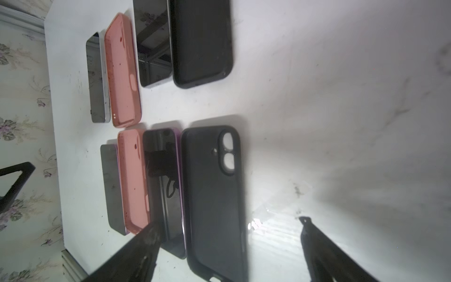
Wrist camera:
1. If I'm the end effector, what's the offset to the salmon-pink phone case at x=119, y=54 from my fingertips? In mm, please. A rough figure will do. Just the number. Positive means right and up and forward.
[-171, +87, +223]
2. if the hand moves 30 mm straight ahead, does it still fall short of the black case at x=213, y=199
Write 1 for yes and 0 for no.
1
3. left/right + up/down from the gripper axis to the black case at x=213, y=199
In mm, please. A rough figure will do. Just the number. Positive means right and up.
[-13, -34]
